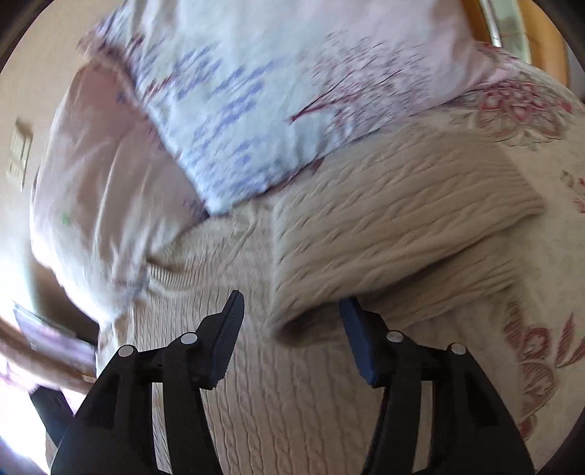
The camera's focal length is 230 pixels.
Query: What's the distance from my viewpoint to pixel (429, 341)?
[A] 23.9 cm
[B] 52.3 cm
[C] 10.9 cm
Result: [C] 10.9 cm
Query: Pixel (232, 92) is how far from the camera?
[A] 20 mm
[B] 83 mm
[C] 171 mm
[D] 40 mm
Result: [C] 171 mm
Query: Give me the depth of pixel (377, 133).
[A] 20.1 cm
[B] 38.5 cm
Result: [A] 20.1 cm
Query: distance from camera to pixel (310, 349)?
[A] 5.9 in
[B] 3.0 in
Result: [A] 5.9 in
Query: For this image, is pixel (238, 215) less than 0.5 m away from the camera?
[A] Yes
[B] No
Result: [A] Yes
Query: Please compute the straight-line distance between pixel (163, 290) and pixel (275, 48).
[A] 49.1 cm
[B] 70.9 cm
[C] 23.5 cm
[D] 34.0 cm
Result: [D] 34.0 cm
